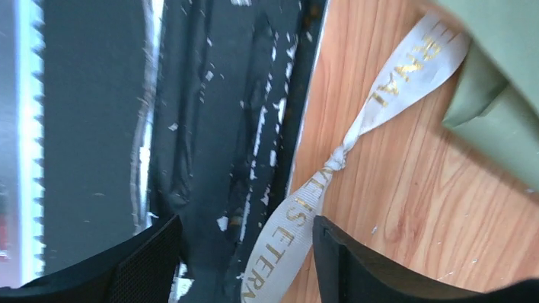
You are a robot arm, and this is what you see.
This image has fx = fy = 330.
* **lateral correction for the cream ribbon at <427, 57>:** Right
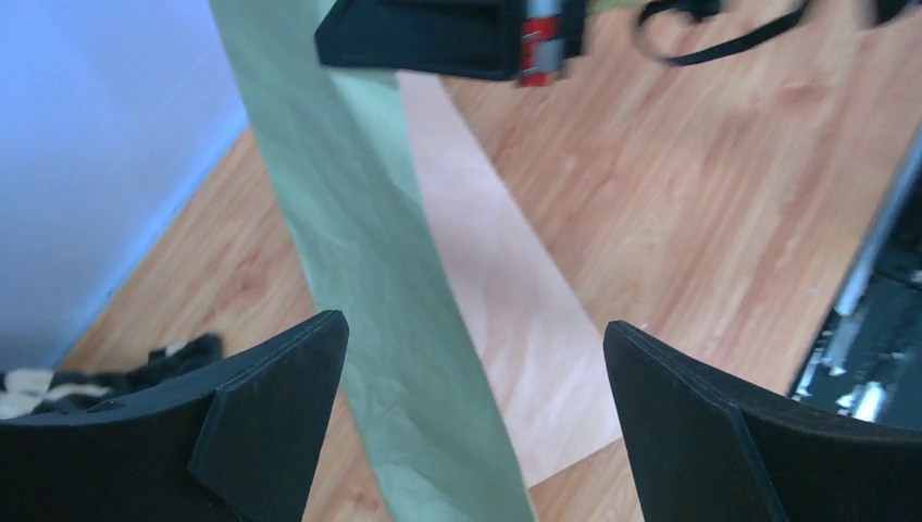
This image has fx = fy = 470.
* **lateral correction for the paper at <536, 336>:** Right
